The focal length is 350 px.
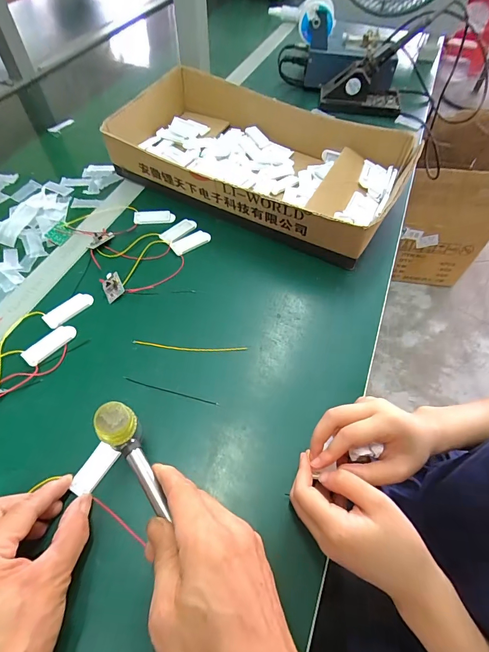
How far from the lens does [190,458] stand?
1.116 ft

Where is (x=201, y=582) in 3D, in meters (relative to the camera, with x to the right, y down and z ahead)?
(-0.024, 0.142, 0.193)

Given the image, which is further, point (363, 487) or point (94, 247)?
point (94, 247)

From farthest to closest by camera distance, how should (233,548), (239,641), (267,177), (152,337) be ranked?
(267,177)
(152,337)
(233,548)
(239,641)

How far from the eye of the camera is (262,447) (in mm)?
342

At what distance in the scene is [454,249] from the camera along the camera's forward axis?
4.286 feet

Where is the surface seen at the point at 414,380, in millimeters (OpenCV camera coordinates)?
(594, 192, 1223)

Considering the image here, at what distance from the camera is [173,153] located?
1.879 feet

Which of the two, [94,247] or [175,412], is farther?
[94,247]

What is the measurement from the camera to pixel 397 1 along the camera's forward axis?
33.06 inches

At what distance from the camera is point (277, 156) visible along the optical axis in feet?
1.912

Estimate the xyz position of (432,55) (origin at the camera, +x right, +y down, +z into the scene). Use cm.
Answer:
(49.3, -71.1, 92.0)

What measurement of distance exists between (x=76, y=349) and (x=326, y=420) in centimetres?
28.1

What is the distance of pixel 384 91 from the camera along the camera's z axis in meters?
0.733

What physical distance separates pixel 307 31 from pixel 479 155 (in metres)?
1.064

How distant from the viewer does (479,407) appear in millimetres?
357

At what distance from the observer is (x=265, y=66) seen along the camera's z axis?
2.749 ft

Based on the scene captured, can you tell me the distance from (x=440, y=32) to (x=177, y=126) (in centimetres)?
77.1

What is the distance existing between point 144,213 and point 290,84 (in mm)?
554

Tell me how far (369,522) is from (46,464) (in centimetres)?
30.2

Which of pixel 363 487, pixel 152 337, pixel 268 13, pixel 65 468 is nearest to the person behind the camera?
pixel 363 487

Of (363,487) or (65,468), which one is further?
(65,468)

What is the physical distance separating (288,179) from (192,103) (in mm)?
236
